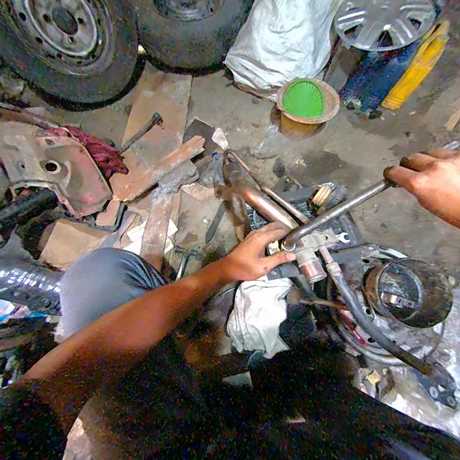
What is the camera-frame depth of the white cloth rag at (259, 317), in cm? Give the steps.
Edge pixels: (265, 275), (265, 358)
Actual span parallel to the image plane ≈ 27.0 cm
Span in the image = 358 − 275 = 83 px
Focal length ≈ 200 px
Depth = focal length × actual span ÷ span in the image = 200 × 27.0 ÷ 83 = 65.1 cm
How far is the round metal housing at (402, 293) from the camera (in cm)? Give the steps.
Edge pixels: (364, 293), (452, 293)
Actual span parallel to the image plane ≈ 26.9 cm
Span in the image = 452 − 364 = 88 px
Depth = focal length × actual span ÷ span in the image = 200 × 26.9 ÷ 88 = 61.1 cm
